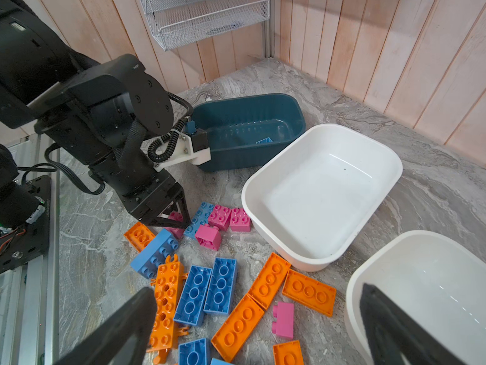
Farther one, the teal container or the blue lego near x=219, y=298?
The teal container
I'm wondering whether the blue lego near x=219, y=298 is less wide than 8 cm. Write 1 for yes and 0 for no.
1
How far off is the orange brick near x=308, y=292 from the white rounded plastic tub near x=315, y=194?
15.7 cm
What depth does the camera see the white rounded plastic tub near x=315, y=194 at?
37.7 cm
